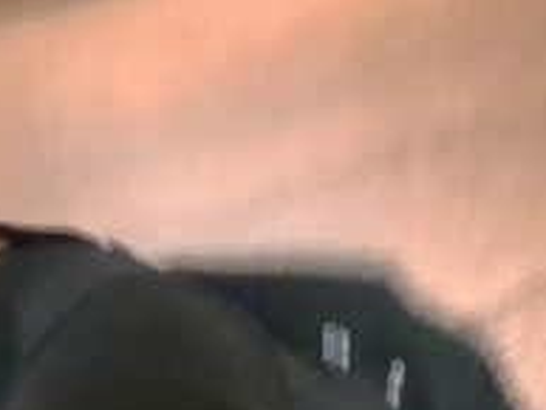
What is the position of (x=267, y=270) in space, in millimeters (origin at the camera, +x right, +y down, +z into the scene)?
(-4, 36, 503)

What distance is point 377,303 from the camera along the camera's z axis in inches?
19.54

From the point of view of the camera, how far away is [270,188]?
0.522 meters

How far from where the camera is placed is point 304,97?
1.792 feet

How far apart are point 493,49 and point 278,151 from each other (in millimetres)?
148

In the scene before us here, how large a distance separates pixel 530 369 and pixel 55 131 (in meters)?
0.290

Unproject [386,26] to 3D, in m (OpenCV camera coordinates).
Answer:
(0.066, -0.107, 0.571)

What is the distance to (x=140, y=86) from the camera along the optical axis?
0.537 metres

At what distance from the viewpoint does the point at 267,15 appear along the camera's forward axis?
22.24 inches

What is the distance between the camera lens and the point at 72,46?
21.35 inches

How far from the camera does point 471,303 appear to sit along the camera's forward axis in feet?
1.670

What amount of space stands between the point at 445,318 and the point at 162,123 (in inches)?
7.51

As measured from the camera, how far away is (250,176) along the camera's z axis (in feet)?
1.717

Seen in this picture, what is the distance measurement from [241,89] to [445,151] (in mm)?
122

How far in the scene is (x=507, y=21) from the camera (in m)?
0.581

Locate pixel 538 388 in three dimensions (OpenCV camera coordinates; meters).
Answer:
(0.137, 0.096, 0.496)
